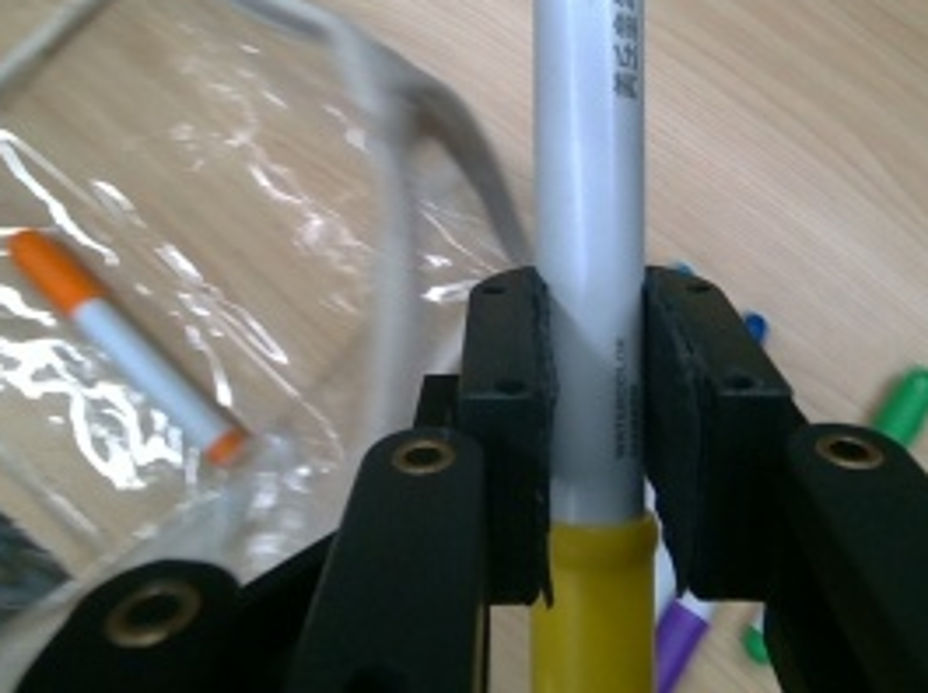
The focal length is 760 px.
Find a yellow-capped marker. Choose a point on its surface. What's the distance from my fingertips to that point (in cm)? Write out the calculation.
Where the fingertips would meet: at (584, 320), depth ≈ 11.2 cm
Yellow-capped marker: at (593, 208), depth ≈ 10.4 cm
Forward = object depth − fingertip depth = 10.4 − 11.2 = -0.8 cm
Right of the fingertips ≈ 0.1 cm
Down from the fingertips ≈ -1.6 cm
Straight-line distance = √(forward² + right² + down²) = √((-0.8)² + 0.1² + (-1.6)²) = 1.8 cm
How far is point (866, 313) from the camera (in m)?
0.331
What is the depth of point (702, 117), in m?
0.352
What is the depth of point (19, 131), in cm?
34.0
